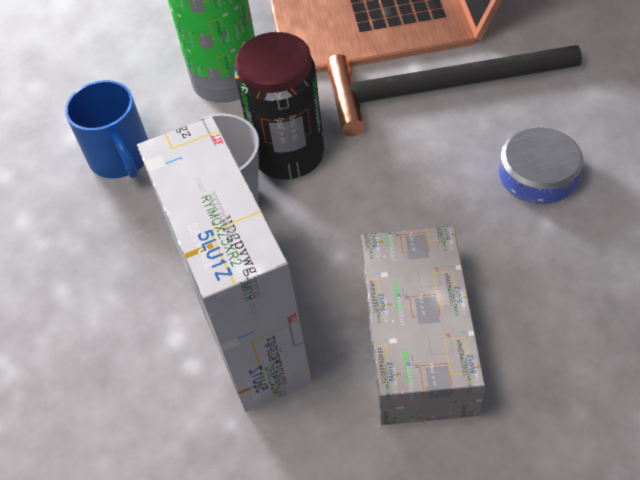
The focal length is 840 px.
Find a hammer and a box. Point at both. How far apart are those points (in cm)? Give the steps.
Hammer: pixel (435, 79), depth: about 97.8 cm
Box: pixel (421, 327), depth: about 74.4 cm
Offset across the image: about 26.9 cm
Depth offset = 97.8 - 74.4 = 23.4 cm
Total distance = sqrt(offset across the image^2 + depth offset^2) = sqrt(26.9^2 + 23.4^2) = 35.7 cm
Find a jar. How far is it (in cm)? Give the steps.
Location: (281, 103)
Edge pixels: (266, 33), (298, 177)
Size in pixels = sqrt((298 - 266)^2 + (177 - 33)^2) = 148 px
Actual size: about 16.1 cm
Distance from the camera = focal length * actual size / size in pixels = 840 * 16.1 / 148 = 91.4 cm
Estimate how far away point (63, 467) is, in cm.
76.5
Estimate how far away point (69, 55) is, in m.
1.084
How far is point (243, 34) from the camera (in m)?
0.950
